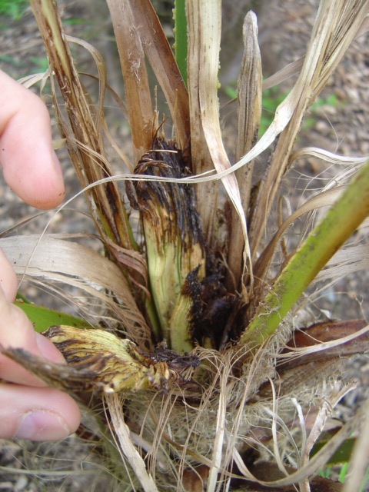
**Question:** Sanity check: how long is the papery dried leaf near (244, 138) really? Report lengths in millimetres.
**Answer:** 90 mm

**Question:** Tell me the distance from the camera to the papery dried leaf near (244, 138). Report lengths in millimetres.
**Answer:** 202 mm

